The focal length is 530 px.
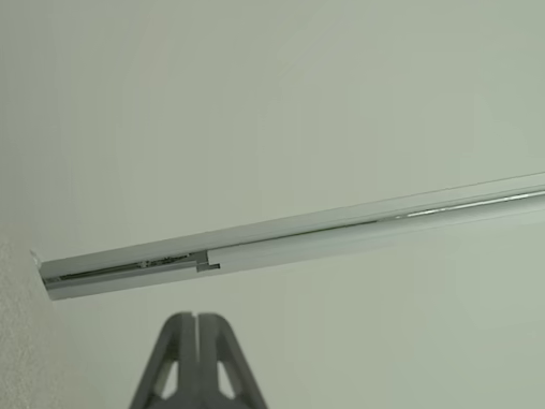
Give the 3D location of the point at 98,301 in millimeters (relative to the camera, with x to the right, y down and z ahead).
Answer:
(-264, 146, 769)

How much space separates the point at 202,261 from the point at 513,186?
1.528 feet

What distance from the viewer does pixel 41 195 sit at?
712mm

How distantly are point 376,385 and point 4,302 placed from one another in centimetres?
71.4

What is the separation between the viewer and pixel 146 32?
66.6 cm

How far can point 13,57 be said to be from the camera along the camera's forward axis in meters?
0.647

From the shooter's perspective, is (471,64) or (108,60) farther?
(471,64)

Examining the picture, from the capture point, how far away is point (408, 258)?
0.820 meters

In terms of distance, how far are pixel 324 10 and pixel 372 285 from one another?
1.295ft

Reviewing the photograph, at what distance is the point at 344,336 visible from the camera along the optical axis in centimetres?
85.2

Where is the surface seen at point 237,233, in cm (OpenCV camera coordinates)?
(-5.0, 4.4, 78.0)

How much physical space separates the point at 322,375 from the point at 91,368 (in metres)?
0.387

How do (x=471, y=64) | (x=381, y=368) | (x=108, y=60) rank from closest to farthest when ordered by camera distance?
(x=108, y=60)
(x=471, y=64)
(x=381, y=368)

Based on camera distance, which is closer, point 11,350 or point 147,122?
point 11,350

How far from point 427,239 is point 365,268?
0.099m

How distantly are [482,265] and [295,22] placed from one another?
0.460 metres

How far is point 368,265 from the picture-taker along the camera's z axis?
2.676 ft

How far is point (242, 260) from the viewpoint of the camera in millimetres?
785

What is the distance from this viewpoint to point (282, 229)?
0.788m

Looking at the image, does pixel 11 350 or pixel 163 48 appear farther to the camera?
pixel 163 48

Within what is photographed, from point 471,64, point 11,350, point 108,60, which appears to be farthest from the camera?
point 471,64

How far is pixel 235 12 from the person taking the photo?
677mm

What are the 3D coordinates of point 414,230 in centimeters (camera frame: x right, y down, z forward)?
(20.9, 4.1, 80.7)
